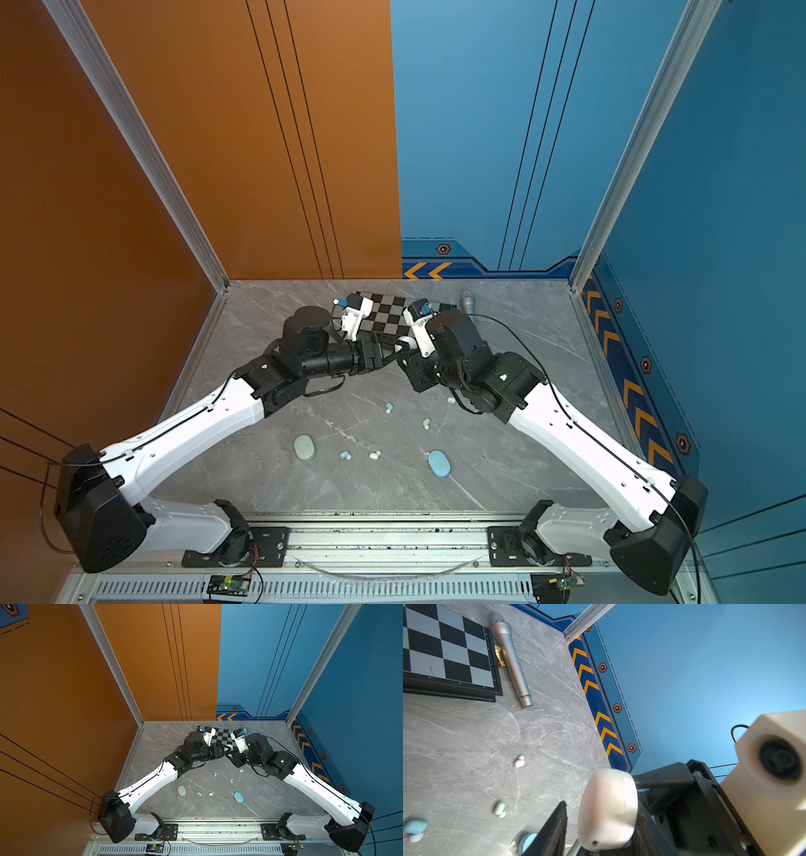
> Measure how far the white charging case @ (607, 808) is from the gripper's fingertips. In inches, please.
0.7
